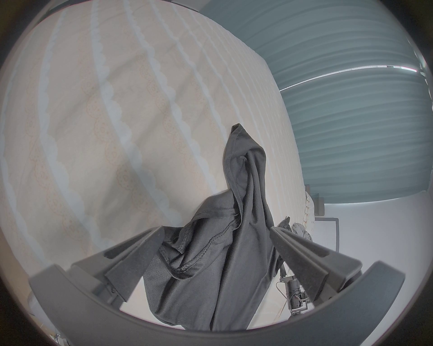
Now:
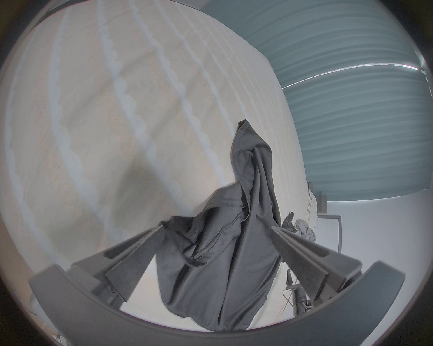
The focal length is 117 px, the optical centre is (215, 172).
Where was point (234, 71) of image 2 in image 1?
[229, 73]
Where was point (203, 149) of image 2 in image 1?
[192, 156]
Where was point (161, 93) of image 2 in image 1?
[148, 98]
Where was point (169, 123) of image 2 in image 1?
[156, 129]
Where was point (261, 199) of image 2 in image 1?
[255, 206]
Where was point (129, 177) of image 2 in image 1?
[114, 187]
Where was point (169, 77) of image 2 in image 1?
[158, 80]
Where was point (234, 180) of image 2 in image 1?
[226, 188]
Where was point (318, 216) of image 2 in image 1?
[316, 219]
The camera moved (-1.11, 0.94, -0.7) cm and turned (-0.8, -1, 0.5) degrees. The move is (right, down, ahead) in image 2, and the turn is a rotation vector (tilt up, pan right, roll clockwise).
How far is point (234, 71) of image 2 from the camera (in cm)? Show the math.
Match in image 1: (229, 73)
Lens distortion: too large to triangulate
Depth by eye ≈ 25.7 cm
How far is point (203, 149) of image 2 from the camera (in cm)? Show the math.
Match in image 1: (192, 156)
Lens distortion: small
Without the rotation = (192, 156) rotated by (0.8, 1, -0.5) degrees = (194, 155)
Parallax in x = 194 − 203 = -9 px, too small to triangulate
Depth by eye ≈ 16.5 cm
